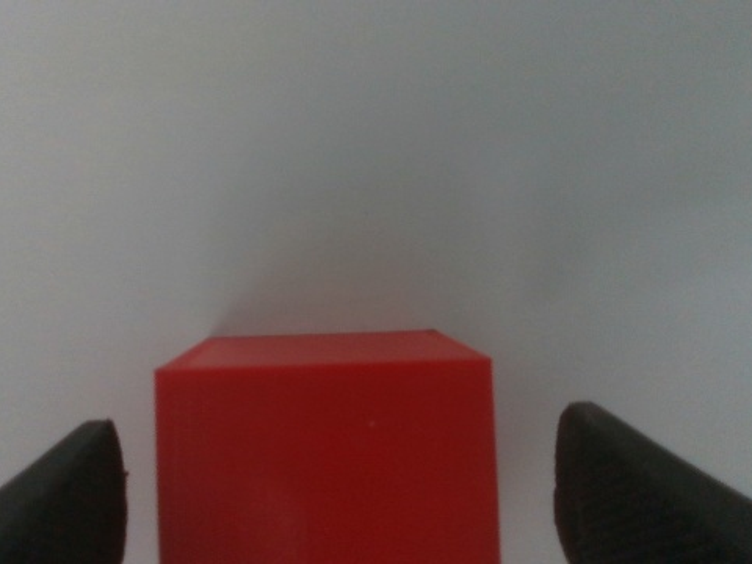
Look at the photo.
Is the cube at 325,447 less than 2 centimeters from where the fingers end? Reply YES or NO.
=> YES
